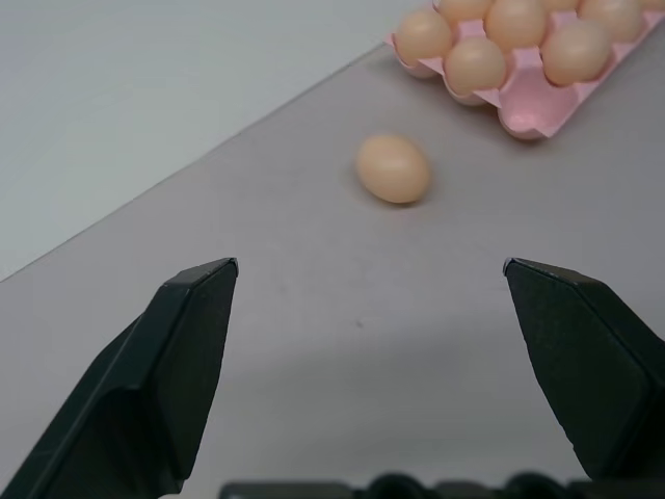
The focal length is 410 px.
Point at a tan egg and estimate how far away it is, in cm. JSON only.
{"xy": [423, 35], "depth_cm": 27.5}
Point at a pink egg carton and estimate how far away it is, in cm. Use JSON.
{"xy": [534, 108], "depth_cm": 27.5}
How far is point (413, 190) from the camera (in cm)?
24.4
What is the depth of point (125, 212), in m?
0.27
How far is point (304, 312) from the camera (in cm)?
23.1
